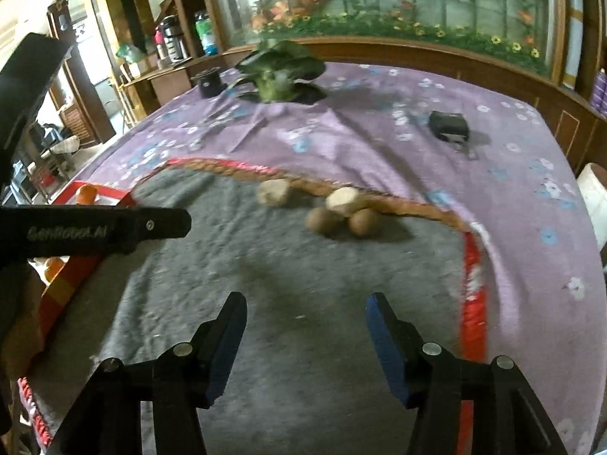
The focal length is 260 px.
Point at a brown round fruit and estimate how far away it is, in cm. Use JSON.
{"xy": [364, 223], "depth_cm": 18.6}
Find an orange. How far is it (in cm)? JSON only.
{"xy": [87, 194], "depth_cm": 28.4}
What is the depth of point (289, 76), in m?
0.33
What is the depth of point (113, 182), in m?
0.34
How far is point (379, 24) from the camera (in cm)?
88.7
